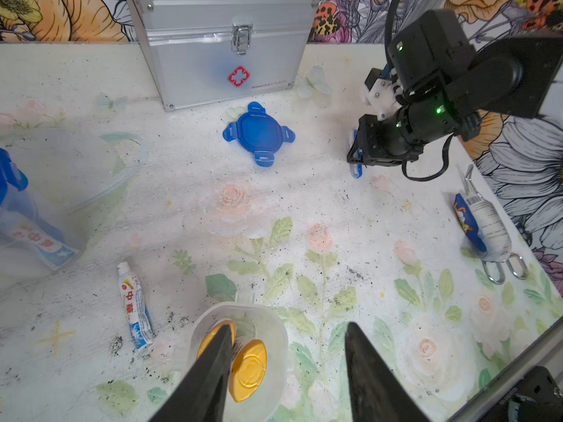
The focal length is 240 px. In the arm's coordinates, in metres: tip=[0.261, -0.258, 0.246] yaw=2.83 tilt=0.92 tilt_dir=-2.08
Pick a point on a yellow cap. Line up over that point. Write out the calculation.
Yellow cap: at (248, 371)
Spot straight below the gripper: (244, 325)
Gap right in the image ≈ -0.005 m
Gap up in the image ≈ -0.028 m
Image right, in the arm's axes = (cos(yaw), sin(yaw)) = (cos(2.83), sin(2.83)) = (-0.952, 0.307)
Image up, in the arm's axes = (-sin(yaw), cos(yaw)) = (-0.307, -0.952)
Move = gap right × image right + gap up × image up = -0.005 × (-0.952, 0.307) + (-0.028) × (-0.307, -0.952) = (0.013, 0.025) m
Target = tip + move = (0.261, -0.258) + (0.013, 0.025) = (0.274, -0.233) m
Distance to move = √(0.013² + 0.025²) = 0.028 m
Already lined up (within 0.02 m)? 0.028 ≥ 0.02, so no
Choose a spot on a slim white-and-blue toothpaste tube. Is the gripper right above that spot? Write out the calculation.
Slim white-and-blue toothpaste tube: at (128, 280)
Spot straight below the gripper: (244, 325)
Gap right in the image ≈ -0.140 m
Gap up in the image ≈ 0.046 m
Image right, in the arm's axes = (cos(yaw), sin(yaw)) = (cos(2.83), sin(2.83)) = (-0.952, 0.307)
Image up, in the arm's axes = (-sin(yaw), cos(yaw)) = (-0.307, -0.952)
Move = gap right × image right + gap up × image up = -0.140 × (-0.952, 0.307) + 0.046 × (-0.307, -0.952) = (0.119, -0.087) m
Target = tip + move = (0.261, -0.258) + (0.119, -0.087) = (0.380, -0.345) m
Distance to move = √(0.119² + (-0.087)²) = 0.147 m
Lined up (within 0.02 m)? 0.147 ≥ 0.02, so no
